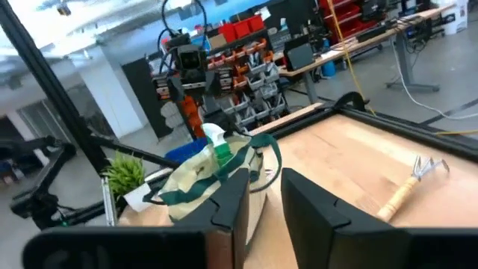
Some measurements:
If the screen darkens row by row starting at the top, which of the green spray bottle at (x=214, y=131) or the wooden handle at (x=387, y=211) goes dark first? Answer in JSON.
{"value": "the green spray bottle"}
To push the green spray bottle at (x=214, y=131) closer to the wooden handle at (x=387, y=211), which way in the camera image should the gripper shove it, left or right? Answer in JSON.
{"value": "right"}
Which word wrongly describes where the wooden handle at (x=387, y=211) is relative to the green spray bottle at (x=214, y=131), right or left? Answer in JSON.
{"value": "left"}
